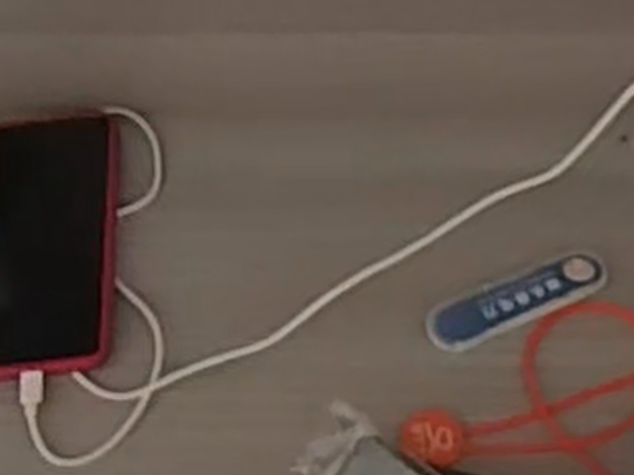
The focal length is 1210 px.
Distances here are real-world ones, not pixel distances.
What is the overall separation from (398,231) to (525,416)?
0.131 metres

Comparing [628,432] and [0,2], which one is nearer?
[628,432]

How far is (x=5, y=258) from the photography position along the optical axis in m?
0.801

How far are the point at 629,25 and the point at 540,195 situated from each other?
0.104m

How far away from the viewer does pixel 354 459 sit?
0.572 m

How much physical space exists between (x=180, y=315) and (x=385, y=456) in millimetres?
138

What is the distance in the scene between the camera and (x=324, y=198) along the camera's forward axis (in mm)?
683

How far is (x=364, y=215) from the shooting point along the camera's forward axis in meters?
0.675

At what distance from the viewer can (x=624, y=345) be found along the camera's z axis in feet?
1.999

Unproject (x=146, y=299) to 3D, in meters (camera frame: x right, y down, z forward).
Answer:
(-0.088, 0.032, 0.637)

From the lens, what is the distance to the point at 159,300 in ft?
2.092

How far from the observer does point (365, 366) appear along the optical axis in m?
0.608

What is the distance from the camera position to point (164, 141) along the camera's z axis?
2.316 feet

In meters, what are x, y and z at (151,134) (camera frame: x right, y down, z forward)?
(-0.095, -0.059, 0.707)

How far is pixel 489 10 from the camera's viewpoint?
66.1 centimetres

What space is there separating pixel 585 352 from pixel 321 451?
143 mm

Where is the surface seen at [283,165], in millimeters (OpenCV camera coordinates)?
(-19, -41, 698)

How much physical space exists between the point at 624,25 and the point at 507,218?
0.123m

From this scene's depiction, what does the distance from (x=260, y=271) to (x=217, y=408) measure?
85 mm

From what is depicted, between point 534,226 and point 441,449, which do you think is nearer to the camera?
point 441,449
